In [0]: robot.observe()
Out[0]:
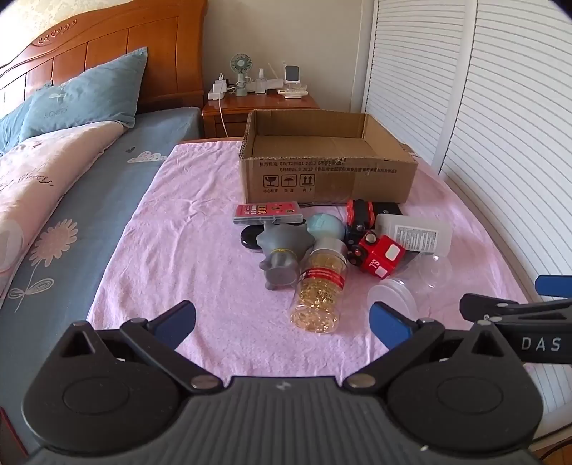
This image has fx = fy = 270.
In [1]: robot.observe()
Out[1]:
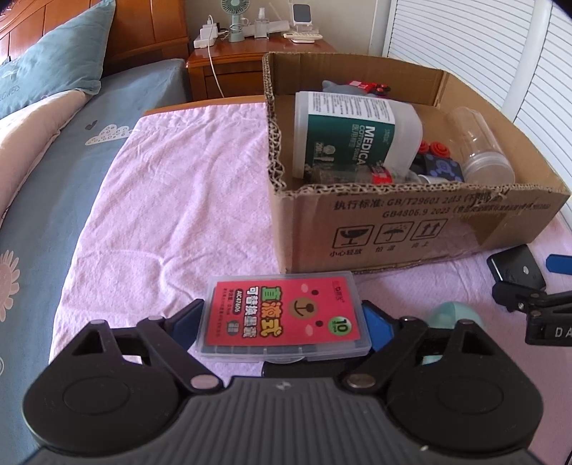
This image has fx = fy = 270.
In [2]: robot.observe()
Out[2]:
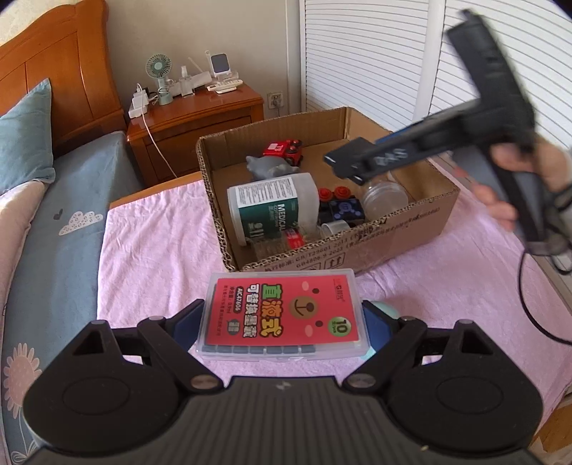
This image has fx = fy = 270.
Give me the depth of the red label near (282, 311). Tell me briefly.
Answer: Roughly 133 mm.
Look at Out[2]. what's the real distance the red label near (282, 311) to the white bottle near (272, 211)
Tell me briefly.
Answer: Around 126 mm.
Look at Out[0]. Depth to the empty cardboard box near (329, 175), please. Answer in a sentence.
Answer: Its depth is about 347 mm.
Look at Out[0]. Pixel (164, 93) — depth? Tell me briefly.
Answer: Somewhere near 1009 mm.
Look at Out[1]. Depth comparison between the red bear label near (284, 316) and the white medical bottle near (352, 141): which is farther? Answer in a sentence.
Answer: The white medical bottle is deeper.
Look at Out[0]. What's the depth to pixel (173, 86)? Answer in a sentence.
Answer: I'd estimate 996 mm.
